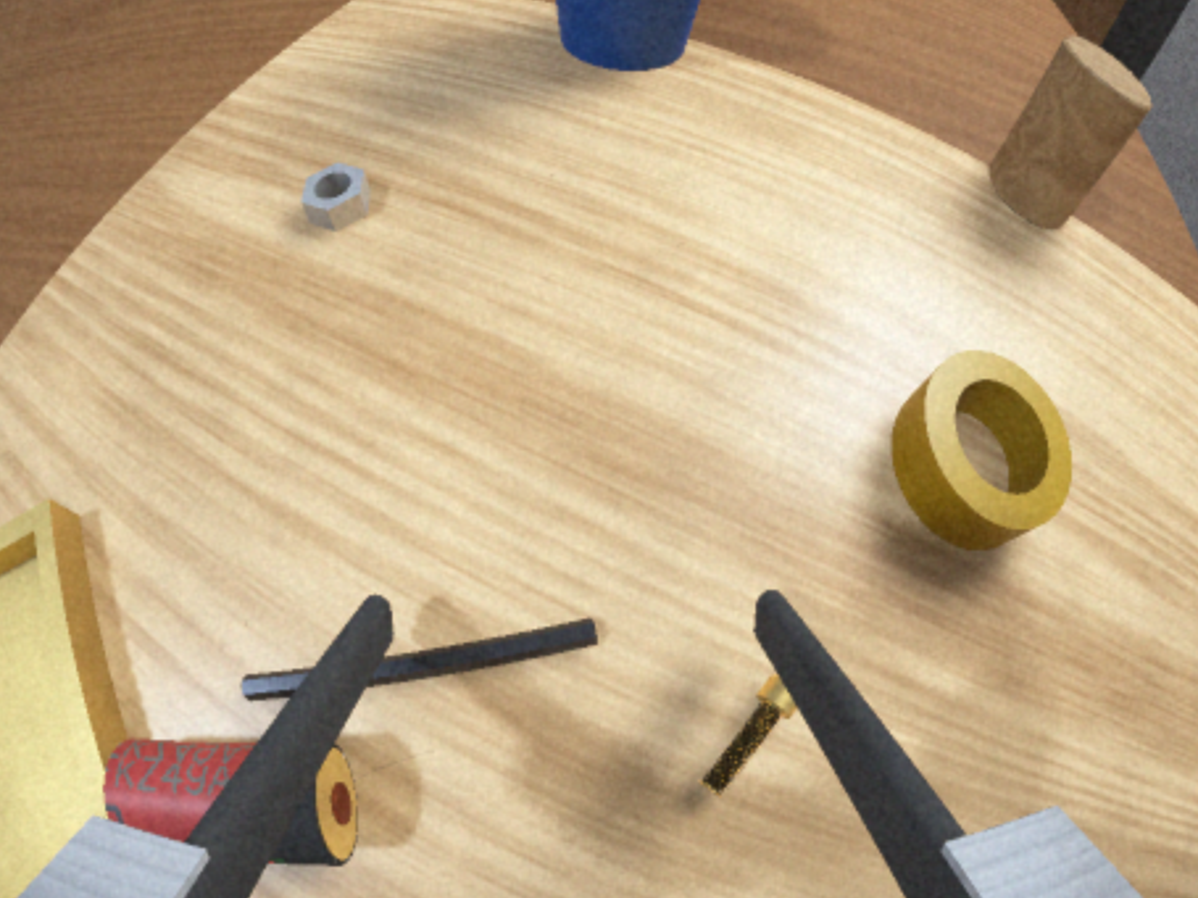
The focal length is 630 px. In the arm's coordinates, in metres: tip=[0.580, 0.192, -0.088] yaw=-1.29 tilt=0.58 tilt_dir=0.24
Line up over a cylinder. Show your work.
Cylinder: pixel (1067, 132)
Where the gripper would land: (572, 627)
Gap right in the picture ≈ 0.177 m
Gap up in the picture ≈ 0.141 m
Picture right, in the arm's axes = (cos(yaw), sin(yaw)) = (cos(-1.29), sin(-1.29)) = (0.277, -0.961)
Picture up, in the arm's axes = (-sin(yaw), cos(yaw)) = (0.961, 0.277)
Move = gap right × picture right + gap up × picture up = 0.177 × (0.277, -0.961) + 0.141 × (0.961, 0.277) = (0.185, -0.131) m
New position = tip + move = (0.580, 0.192) + (0.185, -0.131) = (0.765, 0.061) m
Distance to move = √(0.185² + (-0.131)²) = 0.227 m
Lined up to begin with (within 0.02 m)? 0.227 ≥ 0.02, so no
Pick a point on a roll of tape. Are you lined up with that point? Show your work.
Roll of tape: pixel (946, 472)
Where the gripper would land: (572, 627)
Gap right in the picture ≈ 0.088 m
Gap up in the picture ≈ 0.028 m
Picture right, in the arm's axes = (cos(yaw), sin(yaw)) = (cos(-1.29), sin(-1.29)) = (0.277, -0.961)
Picture up, in the arm's axes = (-sin(yaw), cos(yaw)) = (0.961, 0.277)
Move = gap right × picture right + gap up × picture up = 0.088 × (0.277, -0.961) + 0.028 × (0.961, 0.277) = (0.051, -0.077) m
New position = tip + move = (0.580, 0.192) + (0.051, -0.077) = (0.631, 0.115) m
Distance to move = √(0.051² + (-0.077)²) = 0.092 m
Lined up (within 0.02 m)? 0.092 ≥ 0.02, so no
